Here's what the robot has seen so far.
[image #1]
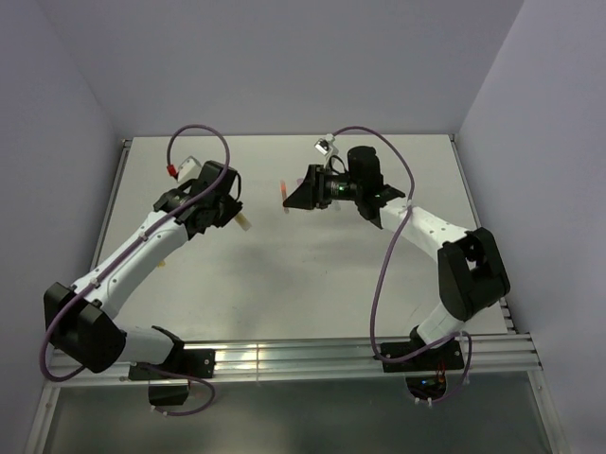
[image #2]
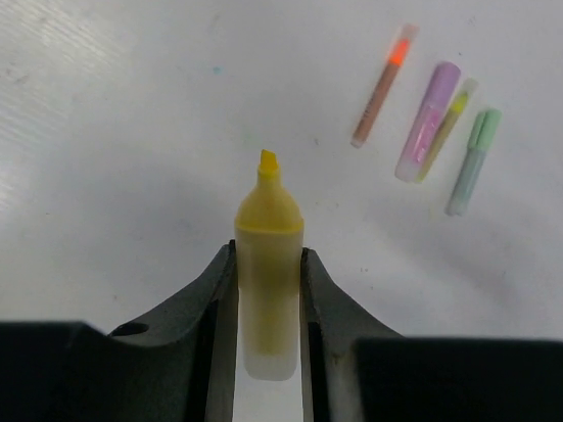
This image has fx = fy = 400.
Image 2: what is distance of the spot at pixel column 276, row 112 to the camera 13.0 in
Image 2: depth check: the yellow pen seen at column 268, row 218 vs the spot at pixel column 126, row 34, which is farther the spot at pixel column 126, row 34
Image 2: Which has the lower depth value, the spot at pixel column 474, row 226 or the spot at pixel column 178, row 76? the spot at pixel column 178, row 76
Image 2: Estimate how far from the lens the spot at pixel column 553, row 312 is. 23.1 in
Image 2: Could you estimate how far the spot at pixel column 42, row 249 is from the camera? 11.1 in
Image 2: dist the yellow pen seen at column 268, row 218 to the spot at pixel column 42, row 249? 8.9 in
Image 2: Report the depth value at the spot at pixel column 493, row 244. 19.2 in
